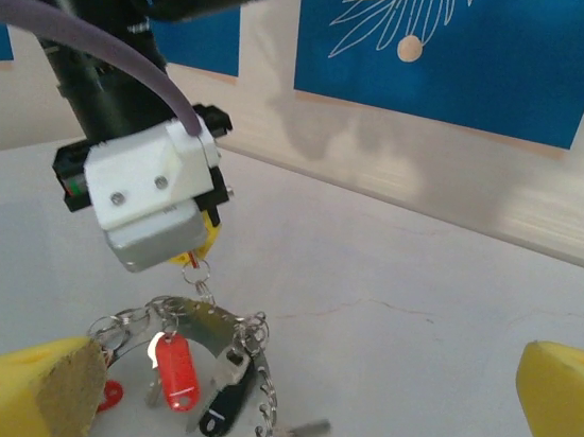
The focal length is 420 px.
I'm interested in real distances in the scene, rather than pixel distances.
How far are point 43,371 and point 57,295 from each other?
343 mm

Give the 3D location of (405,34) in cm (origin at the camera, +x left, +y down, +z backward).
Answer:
(-15.6, -25.4, -56.4)

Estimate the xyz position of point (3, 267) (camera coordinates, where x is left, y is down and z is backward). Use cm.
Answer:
(27.7, 4.7, -40.6)

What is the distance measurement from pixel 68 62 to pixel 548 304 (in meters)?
0.46

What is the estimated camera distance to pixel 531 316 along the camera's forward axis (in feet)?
1.31

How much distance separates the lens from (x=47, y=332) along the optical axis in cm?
33.6

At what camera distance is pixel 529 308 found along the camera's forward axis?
41.3cm

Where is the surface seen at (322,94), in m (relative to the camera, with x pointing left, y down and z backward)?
(-0.049, -0.198, -0.664)

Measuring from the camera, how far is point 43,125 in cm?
78.1

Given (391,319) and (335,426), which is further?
(391,319)

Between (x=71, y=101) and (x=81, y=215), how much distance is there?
32.6 centimetres

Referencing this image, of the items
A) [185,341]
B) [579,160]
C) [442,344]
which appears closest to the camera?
[185,341]

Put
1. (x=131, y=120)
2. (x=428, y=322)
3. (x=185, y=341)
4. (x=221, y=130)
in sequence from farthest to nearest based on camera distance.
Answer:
(x=428, y=322) → (x=185, y=341) → (x=221, y=130) → (x=131, y=120)

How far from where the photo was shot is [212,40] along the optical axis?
762 millimetres

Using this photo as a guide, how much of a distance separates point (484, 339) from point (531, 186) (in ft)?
0.86

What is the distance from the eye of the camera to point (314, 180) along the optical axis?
0.68m

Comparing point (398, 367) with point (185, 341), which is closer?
point (185, 341)

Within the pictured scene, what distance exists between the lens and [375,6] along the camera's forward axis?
0.57m

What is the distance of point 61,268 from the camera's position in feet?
1.35

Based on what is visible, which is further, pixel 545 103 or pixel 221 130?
pixel 545 103

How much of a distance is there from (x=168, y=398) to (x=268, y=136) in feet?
1.82

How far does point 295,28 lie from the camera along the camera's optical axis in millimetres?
656

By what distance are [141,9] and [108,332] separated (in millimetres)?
198
